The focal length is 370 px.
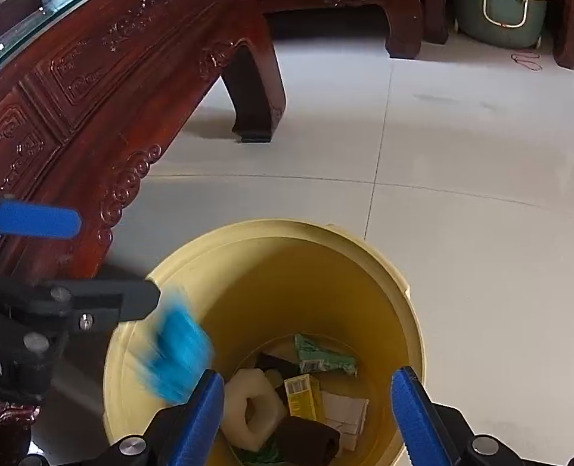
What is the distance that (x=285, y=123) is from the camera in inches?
34.99

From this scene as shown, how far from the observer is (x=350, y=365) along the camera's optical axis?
476 millimetres

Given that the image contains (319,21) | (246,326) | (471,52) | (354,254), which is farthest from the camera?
(319,21)

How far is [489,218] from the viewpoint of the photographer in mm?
622

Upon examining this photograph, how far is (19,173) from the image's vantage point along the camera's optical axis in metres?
0.299

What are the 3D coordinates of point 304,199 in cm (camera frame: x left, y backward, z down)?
(-3.4, -72.9, -6.7)

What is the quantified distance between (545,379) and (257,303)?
1.504ft

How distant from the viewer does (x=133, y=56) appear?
425 mm

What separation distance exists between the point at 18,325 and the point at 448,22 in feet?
4.541

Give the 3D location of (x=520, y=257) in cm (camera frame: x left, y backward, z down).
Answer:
(-41.9, -56.3, 3.1)

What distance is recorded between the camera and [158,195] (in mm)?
828

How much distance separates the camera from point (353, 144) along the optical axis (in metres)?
0.800

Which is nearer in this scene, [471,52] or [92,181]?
[92,181]

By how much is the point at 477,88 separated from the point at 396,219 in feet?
1.779

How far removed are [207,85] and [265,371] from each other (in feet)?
1.498

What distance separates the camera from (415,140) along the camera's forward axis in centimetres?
77.4

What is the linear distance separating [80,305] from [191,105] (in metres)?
0.468

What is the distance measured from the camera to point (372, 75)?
96.0cm

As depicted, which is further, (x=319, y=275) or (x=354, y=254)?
(x=319, y=275)

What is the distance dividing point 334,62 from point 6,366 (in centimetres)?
113.3

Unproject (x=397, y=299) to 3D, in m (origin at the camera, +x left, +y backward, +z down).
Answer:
(-0.090, -0.286, 0.053)

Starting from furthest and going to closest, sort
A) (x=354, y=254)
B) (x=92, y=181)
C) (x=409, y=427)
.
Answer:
1. (x=92, y=181)
2. (x=354, y=254)
3. (x=409, y=427)

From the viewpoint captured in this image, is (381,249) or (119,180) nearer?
(119,180)
